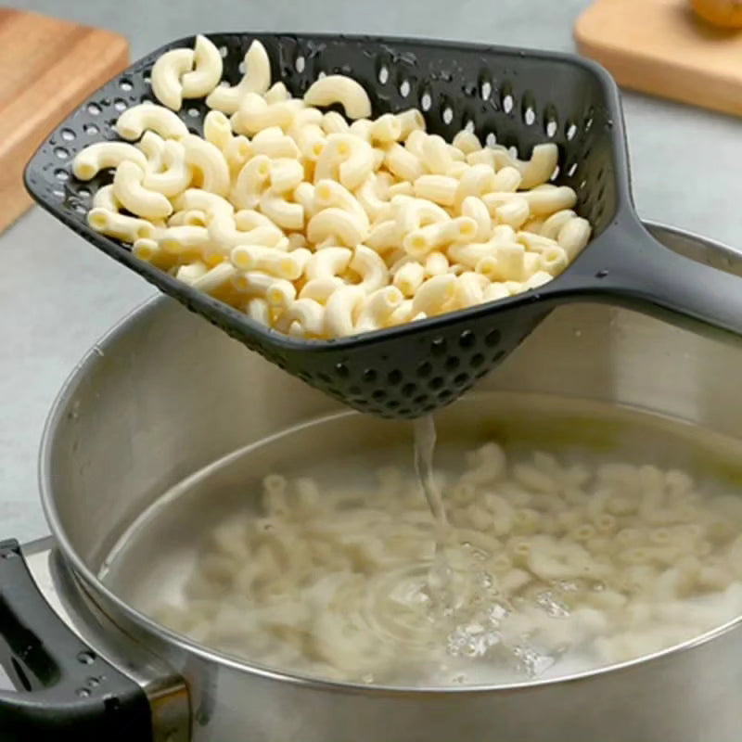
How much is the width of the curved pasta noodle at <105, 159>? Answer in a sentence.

The curved pasta noodle at <105, 159> has a width of 0.7 cm.

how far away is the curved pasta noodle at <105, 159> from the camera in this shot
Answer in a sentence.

Judging by eye, the curved pasta noodle at <105, 159> is 64.1 cm from the camera.

